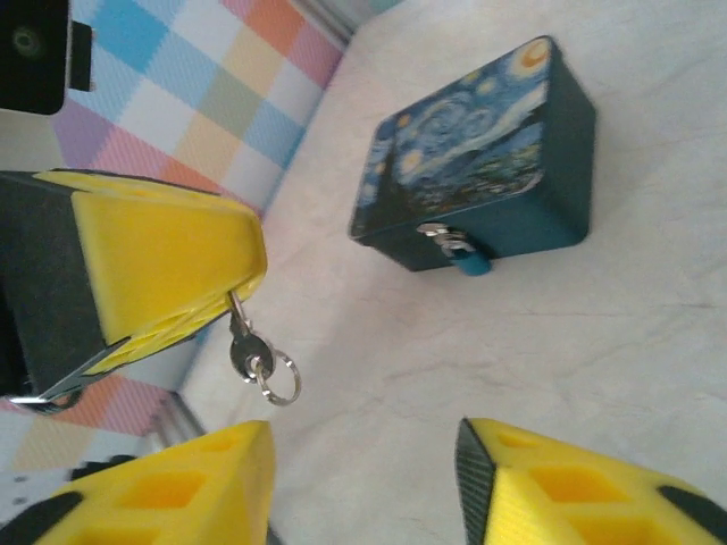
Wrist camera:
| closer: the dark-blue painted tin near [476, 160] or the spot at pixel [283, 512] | the dark-blue painted tin near [476, 160] |
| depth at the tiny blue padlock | 0.34 m |
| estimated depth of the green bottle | not in this picture |
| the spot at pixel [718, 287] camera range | 0.23 m |
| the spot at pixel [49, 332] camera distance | 0.11 m |
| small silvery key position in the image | [243, 351] |
